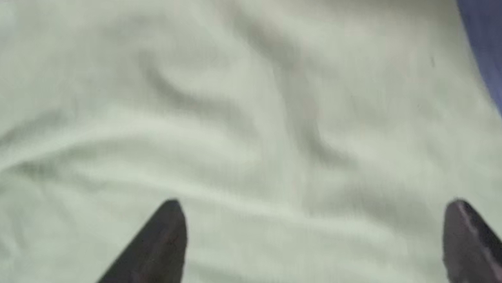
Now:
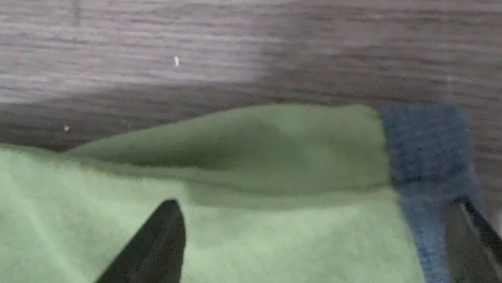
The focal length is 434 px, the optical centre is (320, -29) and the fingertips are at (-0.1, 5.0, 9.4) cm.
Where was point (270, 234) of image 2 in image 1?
[360, 11]
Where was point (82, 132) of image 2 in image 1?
out of view
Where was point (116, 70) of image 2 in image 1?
out of view
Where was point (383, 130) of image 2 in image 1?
out of view
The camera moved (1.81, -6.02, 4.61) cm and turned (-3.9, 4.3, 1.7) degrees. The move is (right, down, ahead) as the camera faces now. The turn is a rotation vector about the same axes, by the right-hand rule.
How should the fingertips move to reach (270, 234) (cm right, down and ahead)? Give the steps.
Same point in image 1: (360, 11)
Lens distortion: small
Without the rotation = (360, 11) rotated by (3.9, -4.3, -1.7) degrees = (328, -19)
Disparity in y = -19 - 234 = -253 px
Pixels from centre = -19 - (-29) = 10 px
Depth = (focal length · move down - pixels from centre · move ahead) / disparity = (434 · (-6.02) - 10 · 4.61) / (-253) = (-2612.68 - 46.1) / (-253) = -2658.78 / (-253) = 10.5 cm
Right of the camera ≈ -1.2 cm
Down from the camera ≈ 6.0 cm
Offset = (right, down, depth) - fingertips = (-1.2, 6.0, 10.5) - (-0.1, 5.0, 9.4) = (-1.1, 1.0, 1.1) cm
Between the fingers? maybe
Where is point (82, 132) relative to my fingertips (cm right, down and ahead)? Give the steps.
Same point in image 1: out of view, so can't triangulate
Depth by eye ≈ 12.9 cm
Right of the camera ≈ -7.1 cm
Down from the camera ≈ 4.5 cm
Offset = (right, down, depth) - fingertips = (-7.1, 4.5, 12.9) - (-0.1, 5.0, 9.4) = (-7.0, -0.5, 3.5) cm
Between the fingers? no
